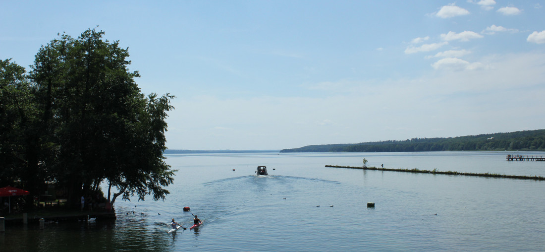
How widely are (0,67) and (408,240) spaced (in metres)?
39.5

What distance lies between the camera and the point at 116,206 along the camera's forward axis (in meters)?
48.4

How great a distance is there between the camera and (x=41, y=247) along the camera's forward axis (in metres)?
25.7

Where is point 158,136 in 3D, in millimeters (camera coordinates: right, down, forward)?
(-10369, 926, 34844)

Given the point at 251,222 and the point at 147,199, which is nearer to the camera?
the point at 251,222

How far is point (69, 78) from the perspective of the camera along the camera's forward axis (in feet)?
112

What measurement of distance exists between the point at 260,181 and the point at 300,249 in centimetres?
5370

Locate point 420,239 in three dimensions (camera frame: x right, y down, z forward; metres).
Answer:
(10.98, 8.41, 28.27)

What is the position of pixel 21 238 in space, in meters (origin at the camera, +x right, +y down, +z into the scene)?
(-18.22, 8.18, 27.73)

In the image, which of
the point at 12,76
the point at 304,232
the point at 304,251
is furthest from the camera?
the point at 12,76

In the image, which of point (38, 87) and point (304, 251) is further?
point (38, 87)

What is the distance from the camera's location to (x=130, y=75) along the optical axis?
3675 cm

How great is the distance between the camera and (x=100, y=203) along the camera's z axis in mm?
39000

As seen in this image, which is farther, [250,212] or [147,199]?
[147,199]

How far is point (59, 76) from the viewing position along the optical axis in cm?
3509

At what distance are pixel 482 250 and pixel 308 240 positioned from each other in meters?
11.7

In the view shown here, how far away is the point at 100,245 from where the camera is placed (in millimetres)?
26703

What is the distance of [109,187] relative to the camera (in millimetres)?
36031

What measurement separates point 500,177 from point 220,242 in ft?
227

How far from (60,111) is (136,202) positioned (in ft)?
68.4

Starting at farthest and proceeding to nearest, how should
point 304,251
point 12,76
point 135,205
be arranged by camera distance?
point 135,205 > point 12,76 > point 304,251

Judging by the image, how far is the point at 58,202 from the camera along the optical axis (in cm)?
3772

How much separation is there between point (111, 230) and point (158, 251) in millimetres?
8490
